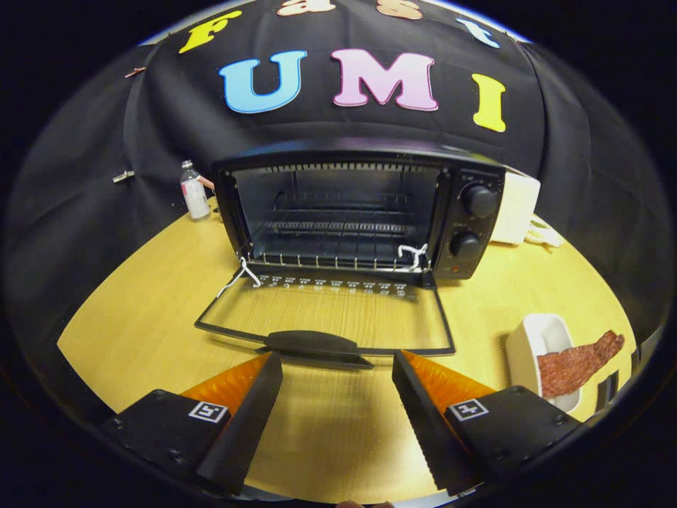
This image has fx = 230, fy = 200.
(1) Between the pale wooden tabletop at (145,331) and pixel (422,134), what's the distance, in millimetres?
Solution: 921 mm
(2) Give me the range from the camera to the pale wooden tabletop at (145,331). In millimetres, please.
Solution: 231 mm
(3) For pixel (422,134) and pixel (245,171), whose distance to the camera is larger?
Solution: pixel (422,134)
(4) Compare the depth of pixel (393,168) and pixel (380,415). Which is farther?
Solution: pixel (393,168)
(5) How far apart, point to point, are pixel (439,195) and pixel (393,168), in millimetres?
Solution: 59 mm
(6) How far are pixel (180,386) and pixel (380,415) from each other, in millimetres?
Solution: 209 mm
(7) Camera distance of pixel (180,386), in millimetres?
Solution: 164 mm
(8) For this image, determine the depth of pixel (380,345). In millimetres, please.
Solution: 215 mm
